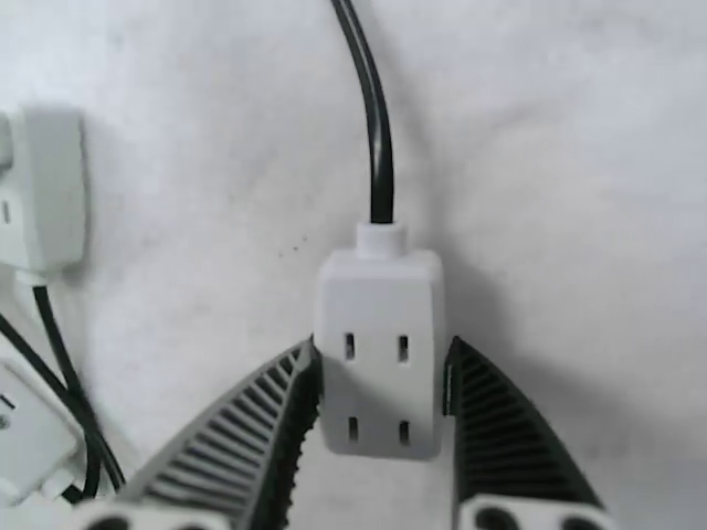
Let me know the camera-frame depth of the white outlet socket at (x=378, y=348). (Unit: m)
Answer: 0.110 m
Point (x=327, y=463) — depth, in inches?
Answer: 6.4 in
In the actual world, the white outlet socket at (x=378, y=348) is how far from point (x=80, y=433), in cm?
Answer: 13.7 cm
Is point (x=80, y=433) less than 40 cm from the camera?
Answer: yep
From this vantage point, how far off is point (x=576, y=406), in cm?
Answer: 13.3 cm
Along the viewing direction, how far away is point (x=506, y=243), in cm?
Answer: 12.3 cm
